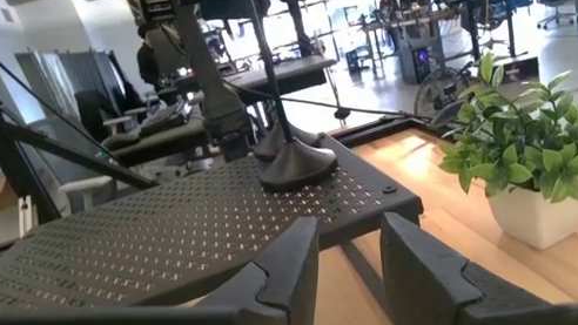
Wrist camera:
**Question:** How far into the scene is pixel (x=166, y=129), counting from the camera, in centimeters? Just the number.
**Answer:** 127.1

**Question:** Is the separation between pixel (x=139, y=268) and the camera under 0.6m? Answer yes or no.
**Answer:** Yes

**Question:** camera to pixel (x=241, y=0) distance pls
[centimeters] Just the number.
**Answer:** 36.3

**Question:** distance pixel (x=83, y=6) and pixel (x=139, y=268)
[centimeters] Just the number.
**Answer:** 536.7

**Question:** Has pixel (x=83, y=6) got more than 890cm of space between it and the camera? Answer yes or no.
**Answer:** No

